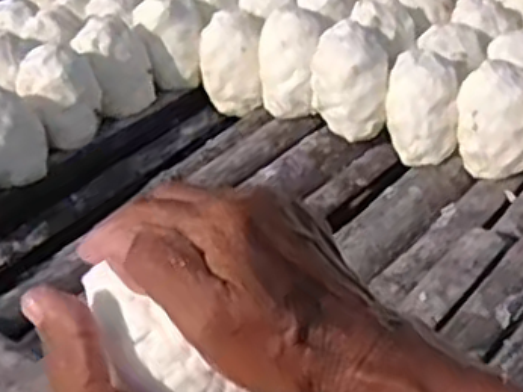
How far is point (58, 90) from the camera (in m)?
0.905
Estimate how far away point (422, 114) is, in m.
0.890
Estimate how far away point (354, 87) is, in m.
0.911
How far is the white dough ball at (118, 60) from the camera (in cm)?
100.1
